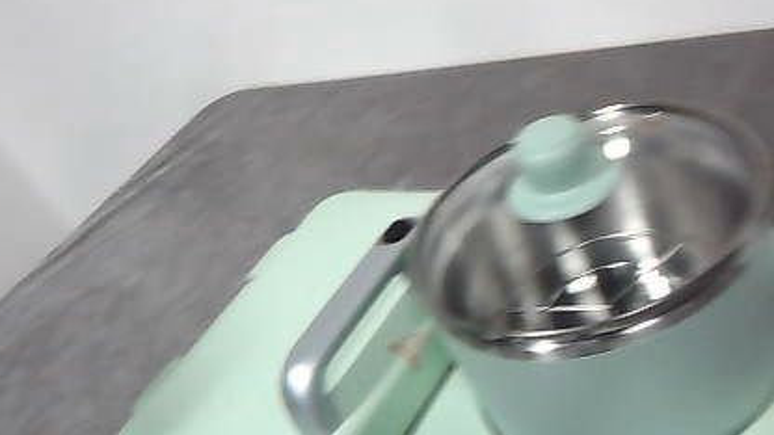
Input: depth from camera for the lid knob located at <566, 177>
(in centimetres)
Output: Around 34.4 centimetres.
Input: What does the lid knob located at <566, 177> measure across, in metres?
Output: Around 0.043 metres.
